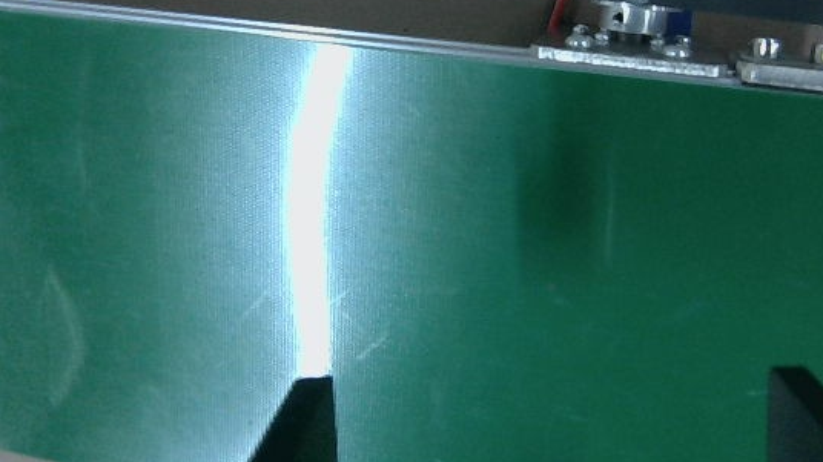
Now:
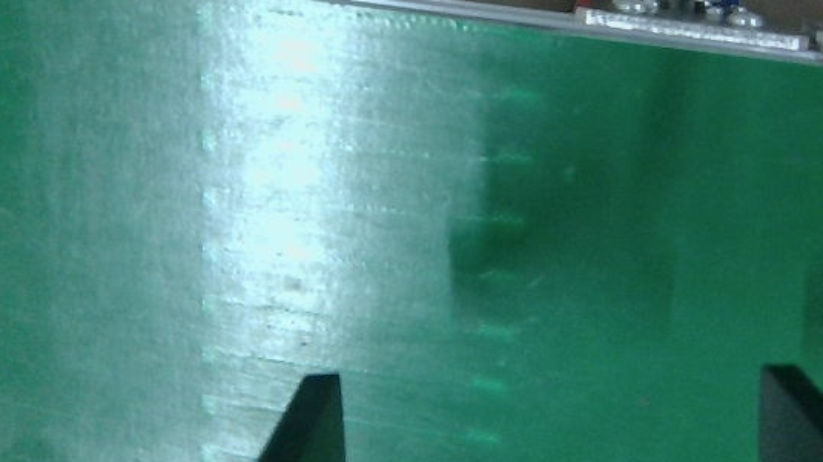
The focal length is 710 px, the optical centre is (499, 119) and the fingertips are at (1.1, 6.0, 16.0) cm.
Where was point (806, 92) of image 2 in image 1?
[726, 112]
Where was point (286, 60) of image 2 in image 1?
[289, 94]
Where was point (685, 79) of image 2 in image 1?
[624, 102]
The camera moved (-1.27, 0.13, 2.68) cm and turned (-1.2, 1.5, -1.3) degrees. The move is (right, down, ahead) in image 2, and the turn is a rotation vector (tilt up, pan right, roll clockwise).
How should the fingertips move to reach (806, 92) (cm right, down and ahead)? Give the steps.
Same point in image 1: (726, 112)
Lens distortion: small
With the camera's turn undone = (726, 112) rotated by (1.2, -1.5, 1.3) degrees = (706, 102)
Shift in x = 706 - 806 = -100 px
Pixels from centre = 706 - 499 = 207 px
Depth = (focal length * move right - pixels from centre * move ahead) / shift = (710 * (-1.27) - 207 * 2.68) / (-100) = (-901.7 - 554.76) / (-100) = -1456.46 / (-100) = 14.6 cm
Right of the camera = (x - centre x) * depth / focal length = (806 - 499) * 14.6 / 710 = 6.3 cm
Down from the camera = (y - centre y) * depth / focal length = (92 - 119) * 14.6 / 710 = -0.6 cm
From the fingertips = (right, down, depth) - fingertips = (6.3, -0.6, 14.6) - (1.1, 6.0, 16.0) = (5.2, -6.6, -1.4) cm
Between the fingers? no
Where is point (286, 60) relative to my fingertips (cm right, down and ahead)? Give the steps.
Same point in image 1: (289, 94)
Lens distortion: small
With the camera's turn undone = (289, 94) rotated by (1.2, -1.5, 1.3) degrees = (269, 74)
Shift in x = 269 - 286 = -17 px
Pixels from centre = 269 - 499 = -230 px
Depth = (focal length * move right - pixels from centre * move ahead) / shift = (710 * (-1.27) - (-230) * 2.68) / (-17) = (-901.7 - (-616.4)) / (-17) = -285.3 / (-17) = 16.8 cm
Right of the camera = (x - centre x) * depth / focal length = (286 - 499) * 16.8 / 710 = -5.0 cm
Down from the camera = (y - centre y) * depth / focal length = (60 - 119) * 16.8 / 710 = -1.4 cm
From the fingertips = (right, down, depth) - fingertips = (-5.0, -1.4, 16.8) - (1.1, 6.0, 16.0) = (-6.1, -7.4, 0.8) cm
Between the fingers? no
